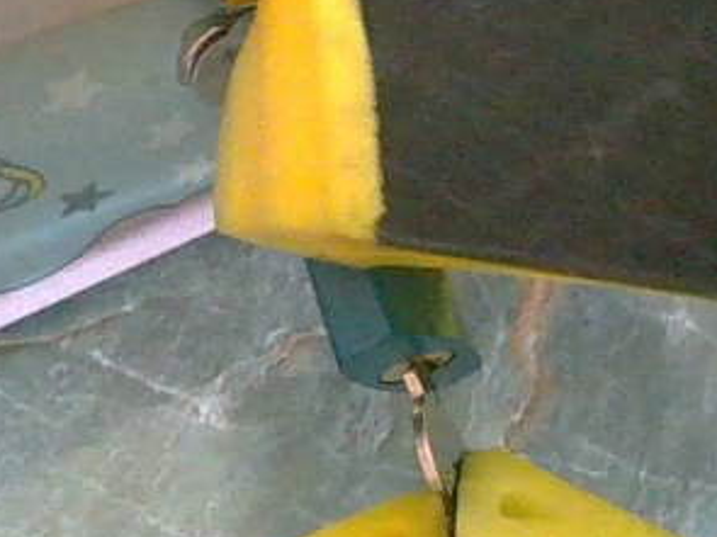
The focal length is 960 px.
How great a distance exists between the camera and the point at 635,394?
15.6 cm

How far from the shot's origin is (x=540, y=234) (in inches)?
2.49

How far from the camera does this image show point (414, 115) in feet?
0.23

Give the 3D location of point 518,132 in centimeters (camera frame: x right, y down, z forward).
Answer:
(1.1, -0.9, 6.3)

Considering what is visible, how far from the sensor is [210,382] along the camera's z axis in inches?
5.90

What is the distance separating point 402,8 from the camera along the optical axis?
69mm

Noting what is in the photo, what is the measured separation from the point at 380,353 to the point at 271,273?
0.223 ft

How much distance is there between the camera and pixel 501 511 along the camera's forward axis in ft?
0.28

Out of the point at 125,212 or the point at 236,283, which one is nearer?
the point at 125,212

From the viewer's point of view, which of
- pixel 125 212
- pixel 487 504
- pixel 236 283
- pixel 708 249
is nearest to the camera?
pixel 708 249

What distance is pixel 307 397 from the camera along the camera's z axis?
0.493 feet

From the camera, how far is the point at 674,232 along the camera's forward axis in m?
0.06

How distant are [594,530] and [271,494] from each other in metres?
0.07

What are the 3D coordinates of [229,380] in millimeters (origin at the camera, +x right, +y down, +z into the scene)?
(-19, 17, 150)

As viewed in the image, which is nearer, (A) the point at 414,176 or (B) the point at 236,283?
(A) the point at 414,176

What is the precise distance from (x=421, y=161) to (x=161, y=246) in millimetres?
86

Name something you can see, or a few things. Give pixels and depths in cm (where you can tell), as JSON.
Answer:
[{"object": "thin metal key", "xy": [433, 419]}, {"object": "small dark teal padlock", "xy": [375, 317], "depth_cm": 9.0}]
